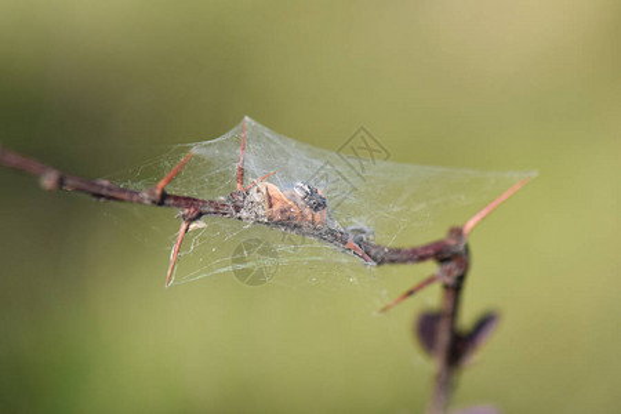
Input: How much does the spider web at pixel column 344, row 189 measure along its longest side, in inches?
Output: I'd guess 2.3 inches.
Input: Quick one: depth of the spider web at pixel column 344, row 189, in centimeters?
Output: 12.7 centimeters or so.
